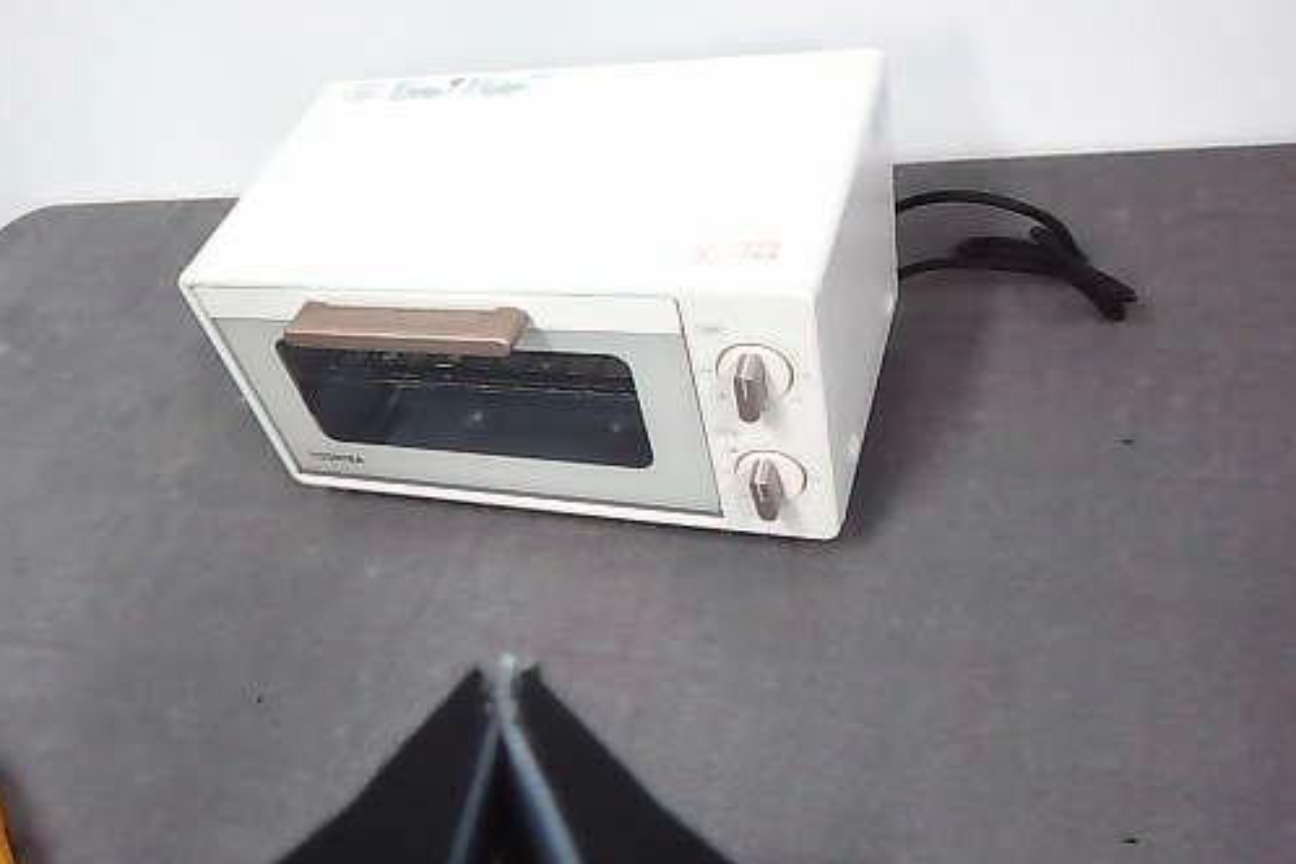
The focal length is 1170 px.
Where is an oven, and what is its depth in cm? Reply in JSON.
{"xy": [555, 292], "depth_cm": 57.2}
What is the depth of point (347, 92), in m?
0.774
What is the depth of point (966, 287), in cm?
78.7
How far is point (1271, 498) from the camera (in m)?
0.621
